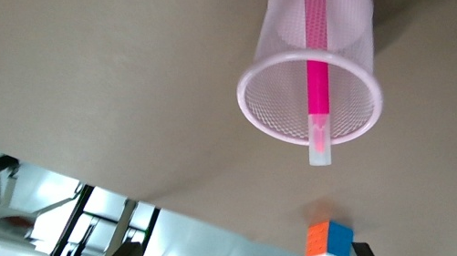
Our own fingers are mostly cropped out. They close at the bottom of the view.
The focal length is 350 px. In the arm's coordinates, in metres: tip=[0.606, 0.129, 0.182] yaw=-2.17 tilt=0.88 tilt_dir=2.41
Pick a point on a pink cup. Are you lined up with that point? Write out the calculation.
Pink cup: pixel (275, 41)
Going straight down, the gripper lands at: (293, 3)
Error right in the image ≈ -0.002 m
Error up in the image ≈ 0.030 m, after correcting for the viewing angle (in raw pixels, the point is below the landing spot)
Image right, in the arm's axes = (cos(yaw), sin(yaw)) = (cos(-2.17), sin(-2.17)) = (-0.564, -0.826)
Image up, in the arm's axes = (-sin(yaw), cos(yaw)) = (0.826, -0.564)
Move = error right × image right + error up × image up = -0.002 × (-0.564, -0.826) + 0.030 × (0.826, -0.564) = (0.026, -0.015) m
New position = tip + move = (0.606, 0.129) + (0.026, -0.015) = (0.632, 0.114) m
Distance to move = √(0.026² + (-0.015)²) = 0.030 m
Lined up (within 0.02 m)? 0.030 ≥ 0.02, so no
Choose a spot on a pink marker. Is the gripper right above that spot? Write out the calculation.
Pink marker: pixel (316, 68)
Going straight down, the gripper lands at: (293, 3)
Error right in the image ≈ 0.023 m
Error up in the image ≈ 0.000 m
Image right, in the arm's axes = (cos(yaw), sin(yaw)) = (cos(-2.17), sin(-2.17)) = (-0.564, -0.826)
Image up, in the arm's axes = (-sin(yaw), cos(yaw)) = (0.826, -0.564)
Move = error right × image right + error up × image up = 0.023 × (-0.564, -0.826) + 0.000 × (0.826, -0.564) = (-0.013, -0.019) m
New position = tip + move = (0.606, 0.129) + (-0.013, -0.019) = (0.593, 0.110) m
Distance to move = √((-0.013)² + (-0.019)²) = 0.023 m
Lined up (within 0.02 m)? 0.023 ≥ 0.02, so no
